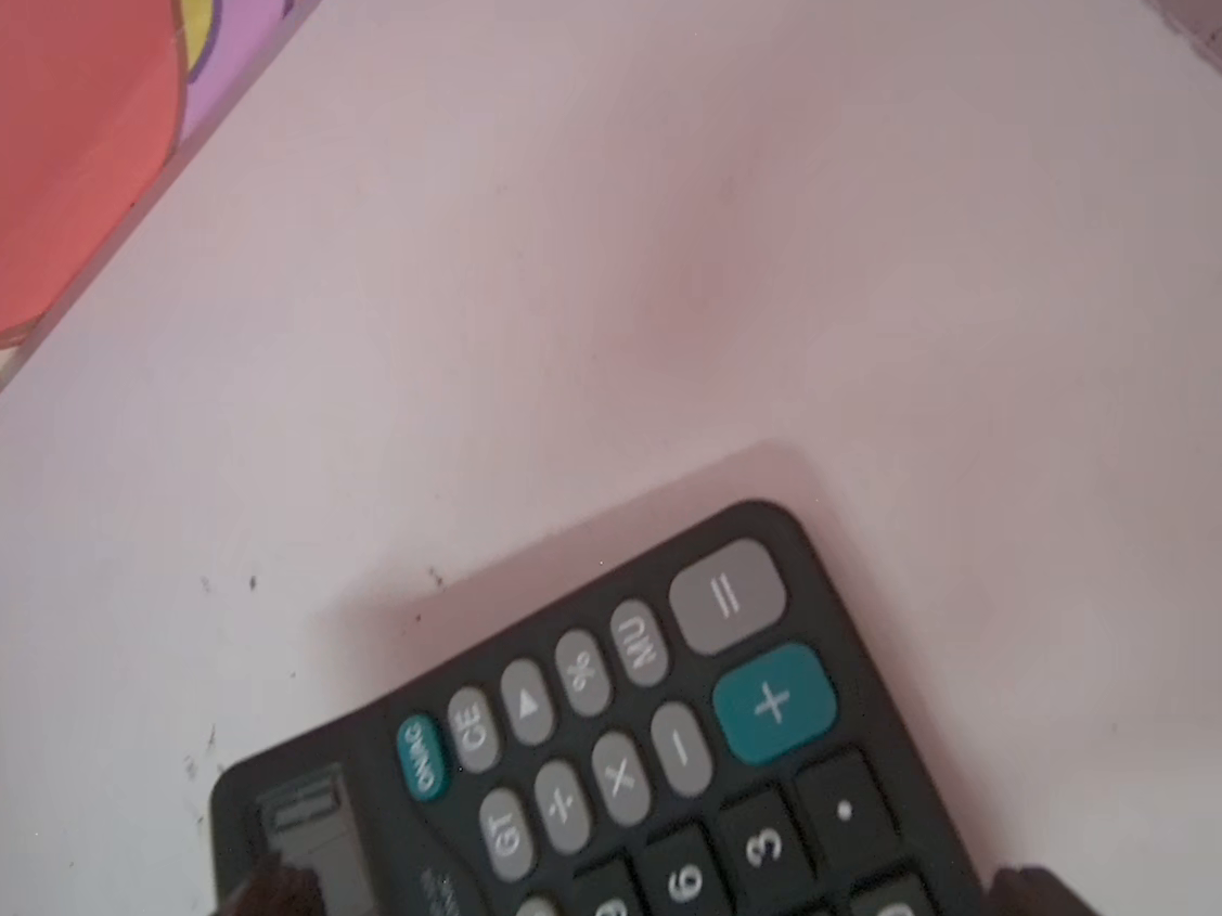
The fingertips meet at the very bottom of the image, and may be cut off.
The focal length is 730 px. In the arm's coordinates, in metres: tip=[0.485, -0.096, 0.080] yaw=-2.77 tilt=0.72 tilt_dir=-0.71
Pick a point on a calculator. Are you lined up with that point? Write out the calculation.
Calculator: at (674, 747)
Where the gripper would land if lowered vertically: (771, 816)
Error right in the picture ≈ -0.020 m
Error up in the picture ≈ 0.010 m
Picture right, in the arm's axes = (cos(yaw), sin(yaw)) = (cos(-2.77), sin(-2.77)) = (-0.932, -0.363)
Picture up, in the arm's axes = (-sin(yaw), cos(yaw)) = (0.363, -0.932)
Move = error right × picture right + error up × picture up = -0.020 × (-0.932, -0.363) + 0.010 × (0.363, -0.932) = (0.022, -0.002) m
Goal = tip + move = (0.485, -0.096) + (0.022, -0.002) = (0.507, -0.098) m
Distance to move = √(0.022² + (-0.002)²) = 0.022 m
Lined up (within 0.02 m)? 0.022 ≥ 0.02, so no
